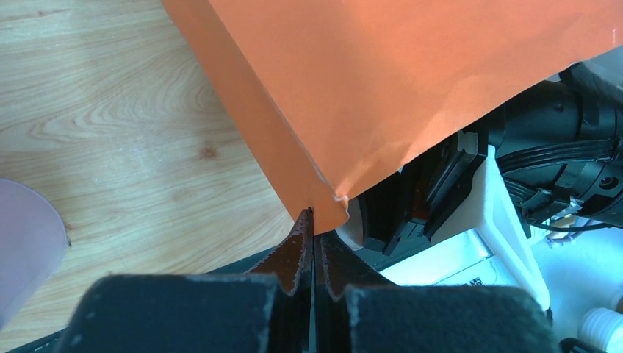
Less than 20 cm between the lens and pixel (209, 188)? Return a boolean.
false

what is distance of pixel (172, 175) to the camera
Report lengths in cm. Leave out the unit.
29.3

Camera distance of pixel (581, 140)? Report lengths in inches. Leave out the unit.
4.9

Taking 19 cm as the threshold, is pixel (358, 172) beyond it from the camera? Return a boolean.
false

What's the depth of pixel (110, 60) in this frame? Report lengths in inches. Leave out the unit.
10.2

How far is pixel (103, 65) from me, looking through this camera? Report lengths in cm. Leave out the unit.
25.8

